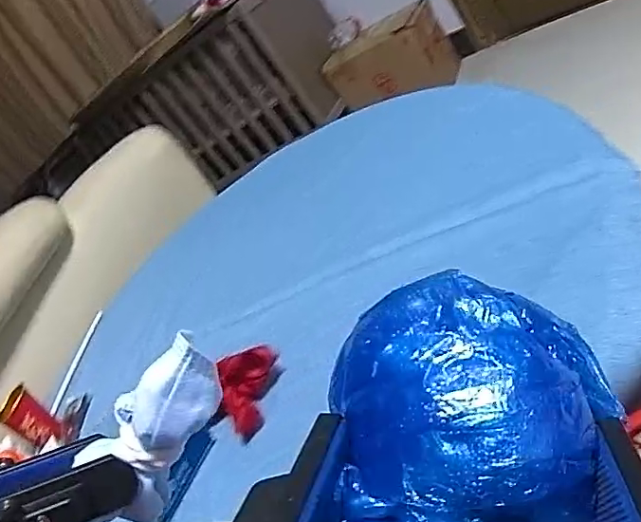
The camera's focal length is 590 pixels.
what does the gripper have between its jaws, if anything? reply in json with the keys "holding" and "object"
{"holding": true, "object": "shiny blue plastic bundle"}
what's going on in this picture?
a gripper holds a shiny blue plastic-wrapped bundle over a round table with a light blue cloth, with a white cloth bundle, a red piece of fabric and other small items nearby, and cream chairs and a cardboard box in the background.
How far away from the viewer does the surface at (190,149) sit? Give it in m.
2.64 meters
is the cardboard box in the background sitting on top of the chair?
no, it's on the floor
Determine whether the crumpled blue plastic bag at (471,488) or the surface at (59,94) is closer to the camera.
The crumpled blue plastic bag at (471,488)
